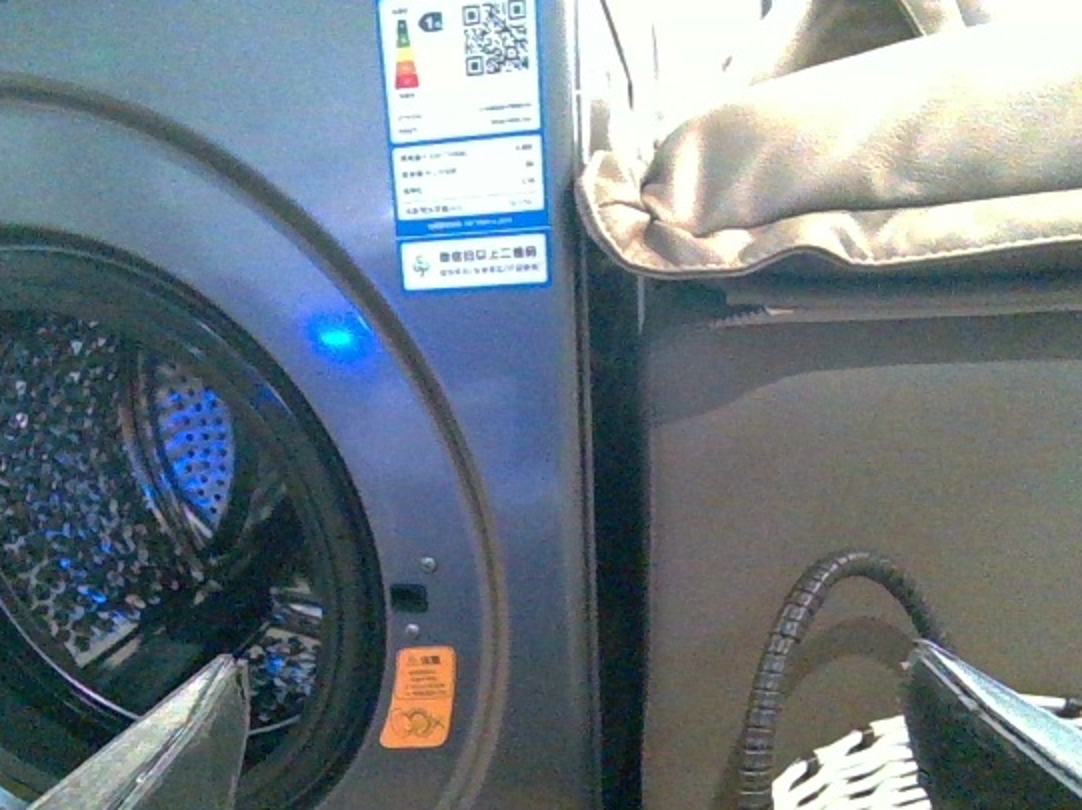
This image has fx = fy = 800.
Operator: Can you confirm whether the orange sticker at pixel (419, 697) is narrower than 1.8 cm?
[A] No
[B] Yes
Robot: [A]
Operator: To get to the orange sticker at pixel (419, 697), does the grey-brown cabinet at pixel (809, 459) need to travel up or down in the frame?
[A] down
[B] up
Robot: [A]
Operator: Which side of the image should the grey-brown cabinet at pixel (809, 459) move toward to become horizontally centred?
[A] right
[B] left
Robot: [B]
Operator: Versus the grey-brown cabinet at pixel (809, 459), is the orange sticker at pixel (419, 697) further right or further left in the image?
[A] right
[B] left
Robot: [B]
